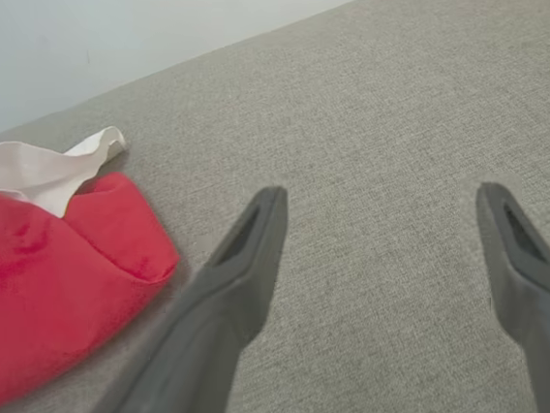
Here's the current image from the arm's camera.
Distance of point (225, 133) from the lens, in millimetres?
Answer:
About 308 millimetres.
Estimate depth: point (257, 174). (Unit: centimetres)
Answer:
The depth is 26.3 centimetres.
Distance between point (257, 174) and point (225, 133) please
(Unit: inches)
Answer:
~2.3 inches
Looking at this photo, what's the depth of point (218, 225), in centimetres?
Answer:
24.5 centimetres, roughly.
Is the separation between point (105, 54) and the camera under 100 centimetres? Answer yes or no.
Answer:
Yes.
